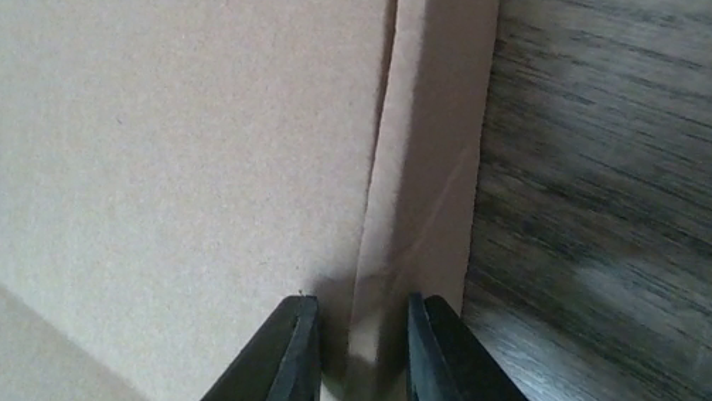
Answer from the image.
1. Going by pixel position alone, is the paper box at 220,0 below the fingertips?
No
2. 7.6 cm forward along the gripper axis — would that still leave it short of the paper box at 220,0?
No
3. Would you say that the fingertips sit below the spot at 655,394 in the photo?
No
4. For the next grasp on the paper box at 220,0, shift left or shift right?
Left
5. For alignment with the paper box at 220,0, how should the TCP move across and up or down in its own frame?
2.7 cm to the left, 4.9 cm up
